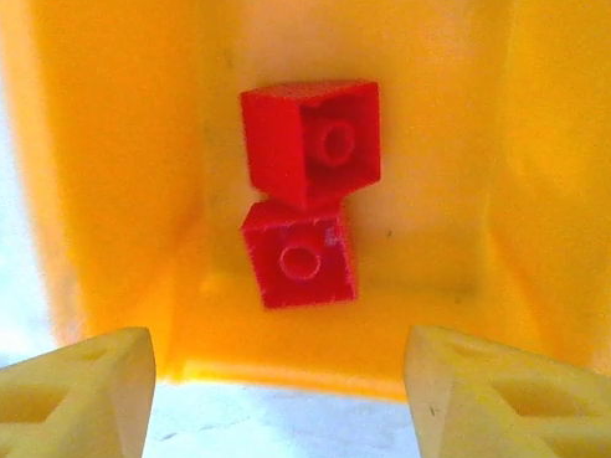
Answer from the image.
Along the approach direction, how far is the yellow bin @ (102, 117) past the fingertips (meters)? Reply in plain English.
In the gripper's forward direction, the gap from the tips to the yellow bin @ (102, 117) measures 0.038 meters.
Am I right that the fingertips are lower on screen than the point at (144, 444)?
No.
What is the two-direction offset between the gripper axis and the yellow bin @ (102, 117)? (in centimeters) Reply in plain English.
To line the gripper up with the yellow bin @ (102, 117) in its own frame, it should move 4.0 centimeters to the left and 3.4 centimeters up.
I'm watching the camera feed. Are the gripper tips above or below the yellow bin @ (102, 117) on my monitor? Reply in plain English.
The gripper tips appear below the yellow bin @ (102, 117) in the image.
